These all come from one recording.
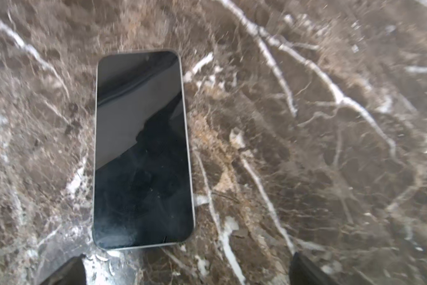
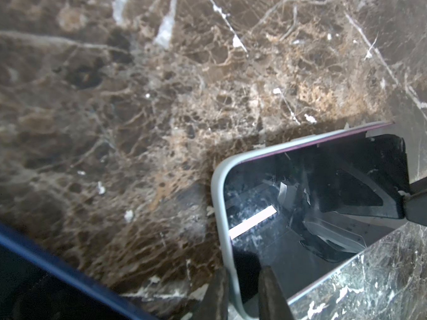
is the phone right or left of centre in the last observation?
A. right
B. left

A

